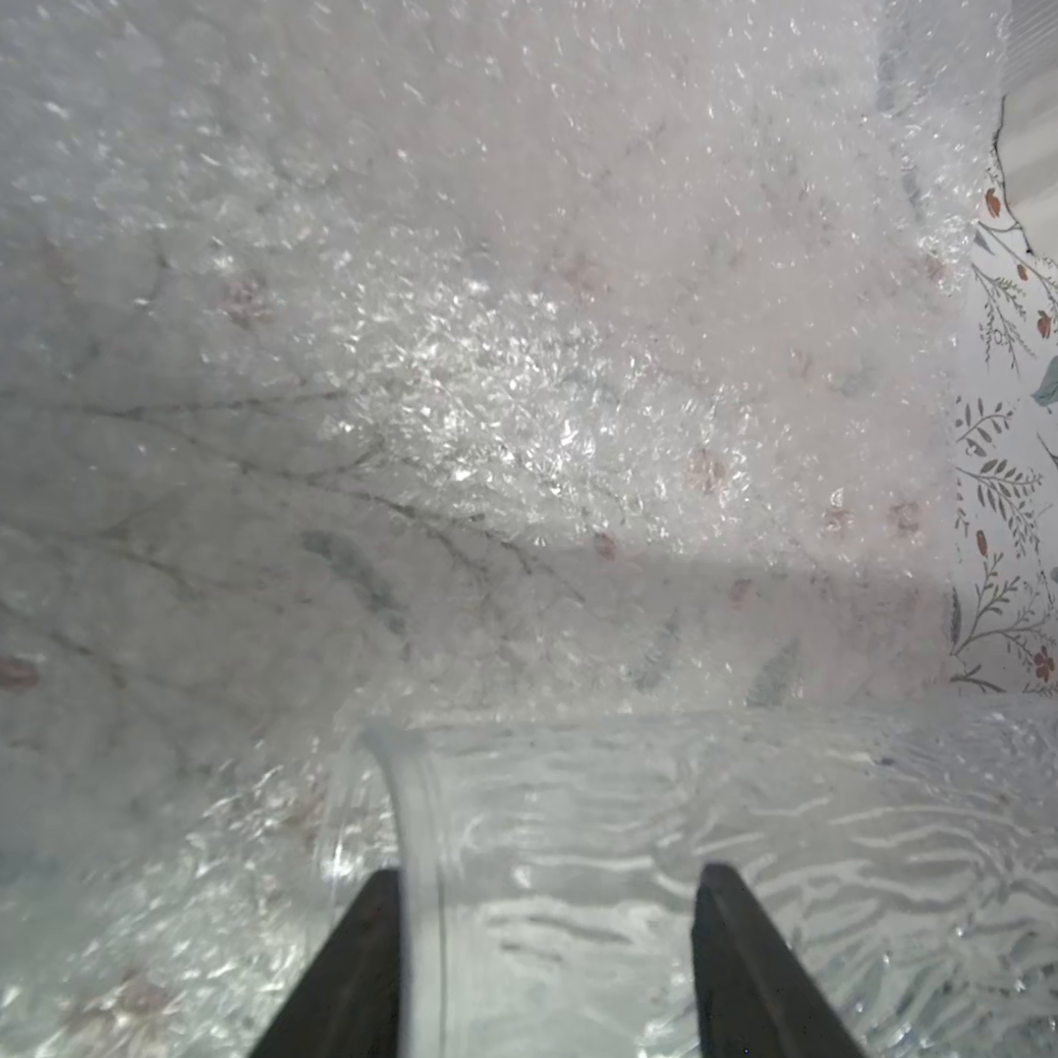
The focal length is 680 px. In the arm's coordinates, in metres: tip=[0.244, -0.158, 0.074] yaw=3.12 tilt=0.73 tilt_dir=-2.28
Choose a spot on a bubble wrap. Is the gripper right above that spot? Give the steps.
Bubble wrap: at (355, 294)
Spot straight below the gripper: (434, 778)
Error right in the image ≈ -0.019 m
Error up in the image ≈ 0.100 m
Image right, in the arm's axes = (cos(yaw), sin(yaw)) = (cos(3.12), sin(3.12)) = (-1.000, 0.022)
Image up, in the arm's axes = (-sin(yaw), cos(yaw)) = (-0.022, -1.000)
Move = error right × image right + error up × image up = -0.019 × (-1.000, 0.022) + 0.100 × (-0.022, -1.000) = (0.017, -0.100) m
New position = tip + move = (0.244, -0.158) + (0.017, -0.100) = (0.261, -0.258) m
Length of the move = √(0.017² + (-0.100)²) = 0.101 m
Lined up (within 0.02 m)? 0.101 ≥ 0.02, so no
